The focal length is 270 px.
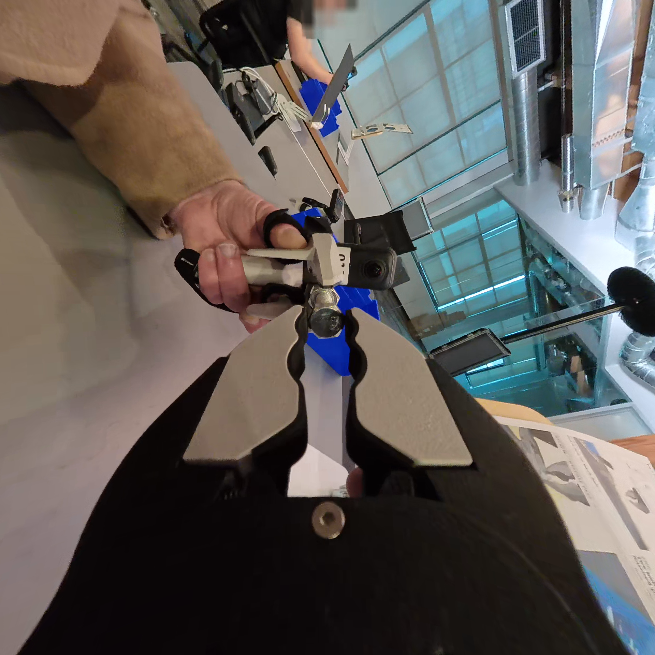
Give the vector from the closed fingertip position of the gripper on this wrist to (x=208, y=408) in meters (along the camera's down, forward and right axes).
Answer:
(0.030, -0.069, -0.033)

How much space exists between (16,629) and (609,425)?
4.52m

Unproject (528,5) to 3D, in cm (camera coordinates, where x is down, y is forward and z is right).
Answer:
(-338.2, 288.5, 211.5)

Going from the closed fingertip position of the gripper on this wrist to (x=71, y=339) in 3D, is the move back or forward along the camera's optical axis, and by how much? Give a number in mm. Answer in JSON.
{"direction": "forward", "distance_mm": 59}

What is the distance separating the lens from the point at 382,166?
480.8 cm

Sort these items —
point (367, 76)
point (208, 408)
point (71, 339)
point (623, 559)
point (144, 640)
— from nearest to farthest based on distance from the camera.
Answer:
point (144, 640) → point (208, 408) → point (71, 339) → point (623, 559) → point (367, 76)

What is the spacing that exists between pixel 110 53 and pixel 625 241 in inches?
163.96

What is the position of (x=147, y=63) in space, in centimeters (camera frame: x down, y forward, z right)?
(-21.4, 22.3, -14.6)

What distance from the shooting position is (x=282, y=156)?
41.23 inches

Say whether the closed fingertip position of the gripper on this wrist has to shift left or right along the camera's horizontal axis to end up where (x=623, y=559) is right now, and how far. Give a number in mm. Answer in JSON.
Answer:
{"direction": "right", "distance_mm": 312}

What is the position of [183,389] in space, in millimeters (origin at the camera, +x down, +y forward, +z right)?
(60, 267, -140)

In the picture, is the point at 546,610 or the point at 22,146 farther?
the point at 22,146

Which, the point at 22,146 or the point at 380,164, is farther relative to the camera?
the point at 380,164

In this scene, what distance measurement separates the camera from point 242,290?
222mm

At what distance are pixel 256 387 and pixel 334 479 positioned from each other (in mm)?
413

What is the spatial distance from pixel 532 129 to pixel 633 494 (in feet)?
16.51

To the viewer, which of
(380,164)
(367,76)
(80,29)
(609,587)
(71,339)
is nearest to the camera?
(80,29)

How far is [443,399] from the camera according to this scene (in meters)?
0.08

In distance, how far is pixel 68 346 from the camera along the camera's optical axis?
0.20 metres

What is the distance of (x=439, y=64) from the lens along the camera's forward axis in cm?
385.2

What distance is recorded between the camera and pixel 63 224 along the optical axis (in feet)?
0.74

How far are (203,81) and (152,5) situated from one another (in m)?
2.37

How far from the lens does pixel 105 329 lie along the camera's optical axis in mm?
226

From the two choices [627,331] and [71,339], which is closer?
[71,339]

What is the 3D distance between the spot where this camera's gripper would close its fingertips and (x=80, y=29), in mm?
215

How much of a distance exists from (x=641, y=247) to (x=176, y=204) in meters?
3.90

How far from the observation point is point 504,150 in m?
4.54
